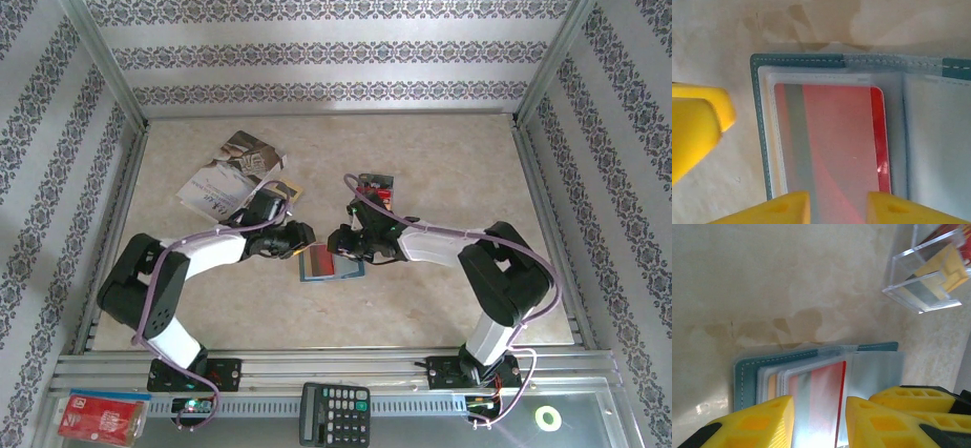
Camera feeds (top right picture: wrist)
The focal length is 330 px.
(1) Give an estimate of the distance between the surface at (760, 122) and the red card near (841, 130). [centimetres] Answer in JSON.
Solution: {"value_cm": 6.7}
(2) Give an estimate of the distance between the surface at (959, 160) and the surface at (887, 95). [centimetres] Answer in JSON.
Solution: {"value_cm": 3.2}
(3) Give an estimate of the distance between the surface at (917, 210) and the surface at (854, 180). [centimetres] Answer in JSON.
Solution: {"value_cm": 5.0}
